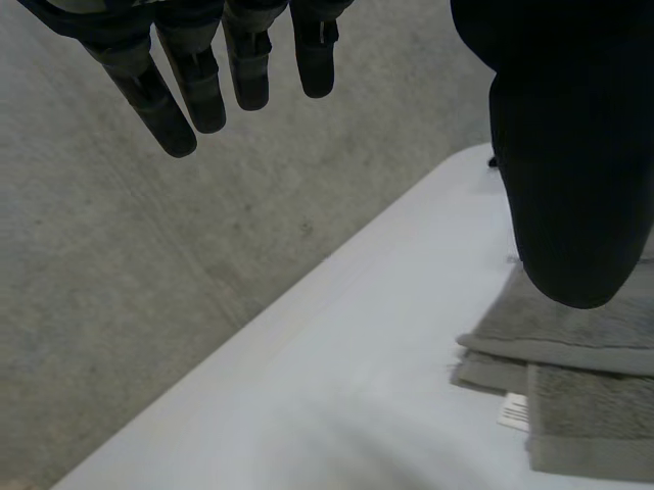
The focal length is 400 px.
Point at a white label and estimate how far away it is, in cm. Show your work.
Location: (516, 411)
Endpoints: (512, 427), (520, 394)
Size in the image = sqrt((520 - 512)**2 + (427 - 394)**2) = 34 px
Actual size ~ 2.6 cm
Distance from the camera = focal length * actual size / size in the image = 400 * 2.6 / 34 = 30.6 cm
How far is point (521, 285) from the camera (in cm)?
40.2
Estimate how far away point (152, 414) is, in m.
0.596
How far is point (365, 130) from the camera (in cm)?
82.6
